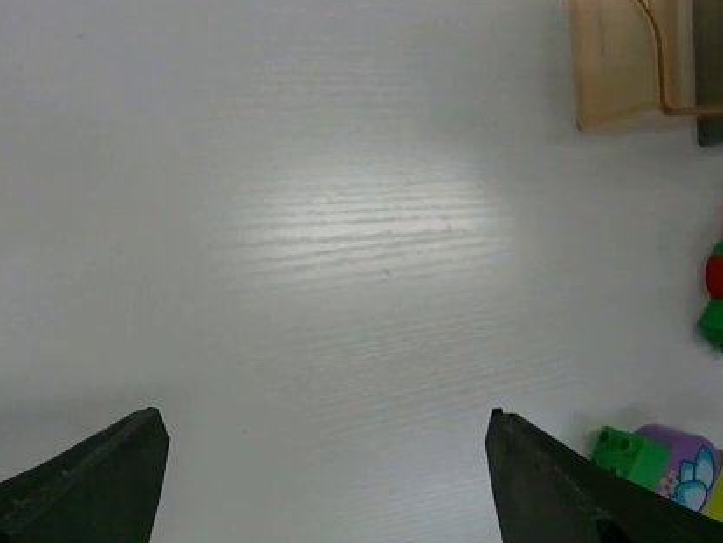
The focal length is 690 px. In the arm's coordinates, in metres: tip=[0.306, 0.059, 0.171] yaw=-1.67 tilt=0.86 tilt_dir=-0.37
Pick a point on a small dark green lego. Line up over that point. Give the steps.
Small dark green lego: at (633, 458)
Going straight down, the gripper lands at: (227, 364)
Gap right in the picture ≈ 0.205 m
Gap up in the picture ≈ -0.055 m
Picture right, in the arm's axes = (cos(yaw), sin(yaw)) = (cos(-1.67), sin(-1.67)) = (-0.099, -0.995)
Picture up, in the arm's axes = (-sin(yaw), cos(yaw)) = (0.995, -0.099)
Move = gap right * picture right + gap up * picture up = 0.205 * (-0.099, -0.995) + (-0.055) * (0.995, -0.099) = (-0.075, -0.199) m
Goal = tip + move = (0.306, 0.059) + (-0.075, -0.199) = (0.231, -0.140) m
Length of the move = sqrt((-0.075)^2 + (-0.199)^2) = 0.213 m
Already lined up (within 0.02 m)? 0.213 >= 0.02, so no
